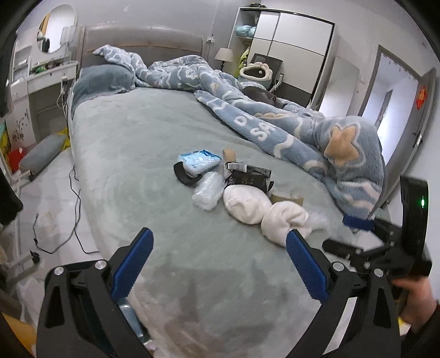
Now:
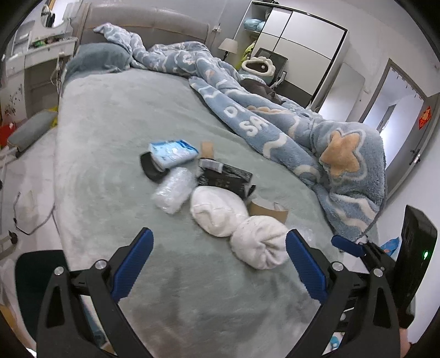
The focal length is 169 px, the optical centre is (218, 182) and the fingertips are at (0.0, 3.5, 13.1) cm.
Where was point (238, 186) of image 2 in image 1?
[261, 181]
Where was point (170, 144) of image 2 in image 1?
[196, 154]
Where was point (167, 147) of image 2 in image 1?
[193, 156]
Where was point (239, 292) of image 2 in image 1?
[271, 271]
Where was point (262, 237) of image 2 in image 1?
[287, 217]
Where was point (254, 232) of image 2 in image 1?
[280, 213]
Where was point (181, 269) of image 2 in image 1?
[222, 255]
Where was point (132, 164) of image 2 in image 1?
[165, 173]
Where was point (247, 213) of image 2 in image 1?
[270, 203]
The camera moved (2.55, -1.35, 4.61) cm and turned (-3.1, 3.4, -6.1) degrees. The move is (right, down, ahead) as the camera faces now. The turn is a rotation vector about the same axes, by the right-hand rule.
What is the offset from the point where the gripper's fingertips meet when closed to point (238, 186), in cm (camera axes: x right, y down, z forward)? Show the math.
Same point in image 1: (261, 181)
Lens distortion: small
With the camera's turn undone = (261, 181) rotated by (3.1, -3.4, 6.1) degrees = (251, 176)
Shift in x = 251 − 238 = 13 px
Pixels from centre = 251 − 218 = 33 px
Depth = (focal length × move right − pixels from centre × move ahead) ÷ shift = (169 × 2.55 − 33 × 4.61) ÷ 13 = (430.95 − 152.13) ÷ 13 = 278.82 ÷ 13 = 21.4 cm
Right of the camera = (x − centre x) × depth ÷ focal length = (238 − 218) × 21.4 ÷ 169 = 2.5 cm
Down from the camera = (y − centre y) × depth ÷ focal length = (186 − 182) × 21.4 ÷ 169 = 0.5 cm
From the fingertips = (right, down, depth) − fingertips = (2.5, 0.5, 21.4) − (0.0, 3.5, 13.1) = (2.5, -3.0, 8.3) cm
Between the fingers? no
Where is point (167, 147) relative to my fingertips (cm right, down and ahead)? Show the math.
Same point in image 1: (193, 156)
Lens distortion: too large to triangulate
Depth ≈ 27.5 cm
Right of the camera ≈ -8.8 cm
Down from the camera ≈ -6.0 cm
From the fingertips = (right, down, depth) − fingertips = (-8.8, -6.0, 27.5) − (0.0, 3.5, 13.1) = (-8.8, -9.5, 14.4) cm
Between the fingers? no
